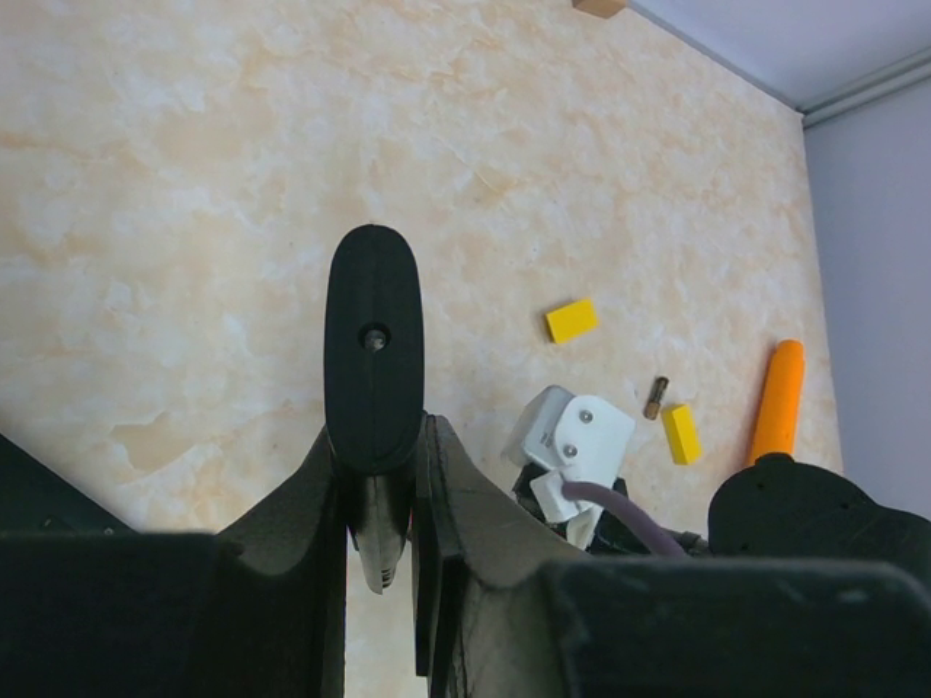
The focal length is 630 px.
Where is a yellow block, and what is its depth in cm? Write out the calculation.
Position in the image: (678, 418)
Opposite edges: (674, 408), (689, 462)
Size in pixels = sqrt((689 - 674)**2 + (462 - 408)**2) = 56 px
Physical size ~ 5.1 cm
Distance = focal length * physical size / size in pixels = 630 * 5.1 / 56 = 57.4 cm
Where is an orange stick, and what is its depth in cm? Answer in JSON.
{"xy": [786, 371], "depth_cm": 65.2}
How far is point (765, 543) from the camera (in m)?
0.224
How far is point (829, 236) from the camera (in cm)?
82.2
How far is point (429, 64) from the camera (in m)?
0.480
